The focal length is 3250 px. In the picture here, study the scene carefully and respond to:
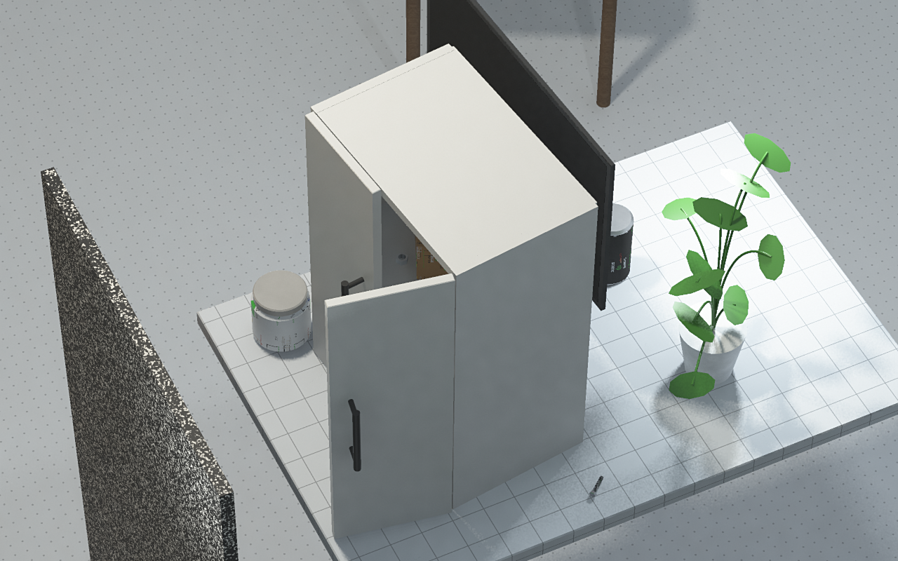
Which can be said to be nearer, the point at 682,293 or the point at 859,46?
the point at 682,293

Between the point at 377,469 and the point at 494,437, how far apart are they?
0.607 feet

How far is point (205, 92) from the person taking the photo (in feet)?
21.30

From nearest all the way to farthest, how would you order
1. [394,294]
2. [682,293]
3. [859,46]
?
[394,294] → [682,293] → [859,46]

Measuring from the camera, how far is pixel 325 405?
484.5 cm

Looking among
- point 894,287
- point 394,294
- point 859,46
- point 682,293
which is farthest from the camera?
point 859,46

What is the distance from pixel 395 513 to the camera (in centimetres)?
467.7

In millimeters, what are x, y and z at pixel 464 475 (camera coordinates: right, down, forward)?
(22, 282, 4677)

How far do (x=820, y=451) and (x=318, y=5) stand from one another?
1487mm

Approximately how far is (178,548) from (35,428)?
139.1 centimetres

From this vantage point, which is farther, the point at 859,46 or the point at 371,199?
the point at 859,46

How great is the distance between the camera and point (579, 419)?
15.609 ft

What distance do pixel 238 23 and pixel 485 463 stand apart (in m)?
2.14

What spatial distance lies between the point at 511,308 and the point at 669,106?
208.5 cm

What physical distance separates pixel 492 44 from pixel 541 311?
0.46 meters

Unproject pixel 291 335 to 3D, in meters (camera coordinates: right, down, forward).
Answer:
(-0.237, 0.083, 4.881)

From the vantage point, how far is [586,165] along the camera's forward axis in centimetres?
461.1

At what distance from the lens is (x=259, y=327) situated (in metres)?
4.88

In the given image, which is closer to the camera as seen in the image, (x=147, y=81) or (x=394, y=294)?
(x=394, y=294)

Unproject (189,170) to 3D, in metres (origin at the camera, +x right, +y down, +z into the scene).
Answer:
(-0.509, -0.216, 6.352)

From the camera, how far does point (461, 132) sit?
4500mm

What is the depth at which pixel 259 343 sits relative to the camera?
4.91 metres

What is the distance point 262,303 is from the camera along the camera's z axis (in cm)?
484.8
